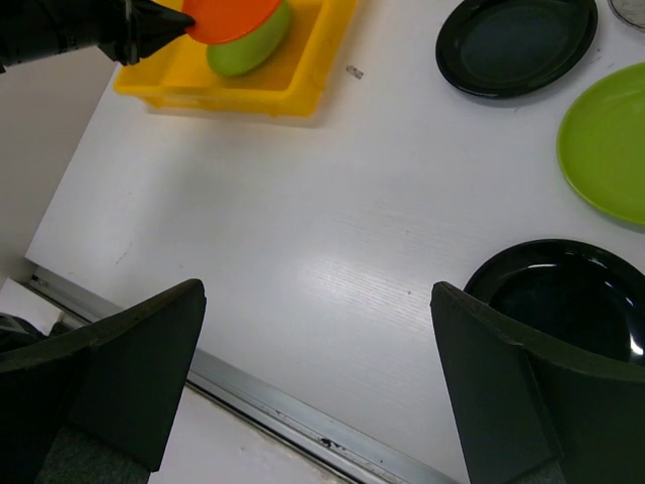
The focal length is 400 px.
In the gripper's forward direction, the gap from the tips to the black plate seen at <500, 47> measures 339mm.
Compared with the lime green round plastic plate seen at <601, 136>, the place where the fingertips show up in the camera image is lower.
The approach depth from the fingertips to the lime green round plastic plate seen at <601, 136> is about 212mm.
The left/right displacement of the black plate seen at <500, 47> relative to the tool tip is 181mm right.
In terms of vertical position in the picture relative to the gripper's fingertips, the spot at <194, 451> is further down.
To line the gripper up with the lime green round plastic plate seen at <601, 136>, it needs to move 243mm right.
